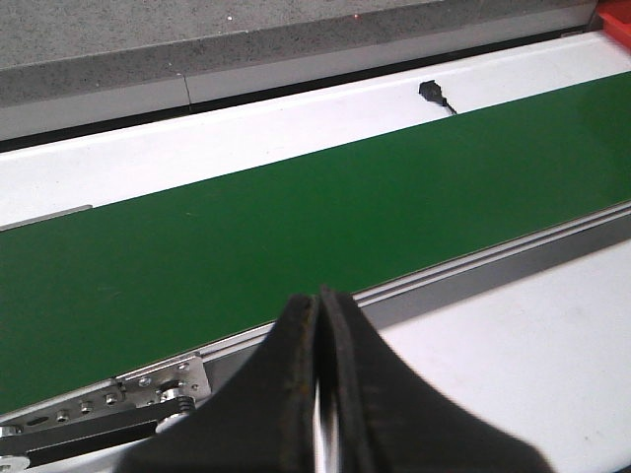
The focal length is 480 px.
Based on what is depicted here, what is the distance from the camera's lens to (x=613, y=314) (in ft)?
1.35

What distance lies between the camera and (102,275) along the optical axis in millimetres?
351

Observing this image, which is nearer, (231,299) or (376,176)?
(231,299)

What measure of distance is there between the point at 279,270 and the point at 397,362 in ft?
0.90

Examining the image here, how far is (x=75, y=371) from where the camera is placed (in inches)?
11.97

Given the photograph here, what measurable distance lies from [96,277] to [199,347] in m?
0.10

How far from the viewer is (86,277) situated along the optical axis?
1.149ft

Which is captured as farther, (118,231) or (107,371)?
(118,231)

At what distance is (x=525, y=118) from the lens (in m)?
0.47

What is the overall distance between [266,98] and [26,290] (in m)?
0.36

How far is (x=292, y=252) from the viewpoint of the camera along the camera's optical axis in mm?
366

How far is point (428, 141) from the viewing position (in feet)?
1.47

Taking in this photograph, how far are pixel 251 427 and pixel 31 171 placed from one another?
0.54 meters

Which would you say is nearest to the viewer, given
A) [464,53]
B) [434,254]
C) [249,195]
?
[434,254]

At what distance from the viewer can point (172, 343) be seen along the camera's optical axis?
1.042 feet

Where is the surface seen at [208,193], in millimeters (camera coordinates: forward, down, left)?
(404, -18, 90)

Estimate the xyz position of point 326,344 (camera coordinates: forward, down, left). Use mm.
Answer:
(107, 29, -2)

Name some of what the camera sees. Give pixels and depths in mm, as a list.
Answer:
- green conveyor belt (247, 247): 369 mm
- small black connector (434, 94): 597 mm
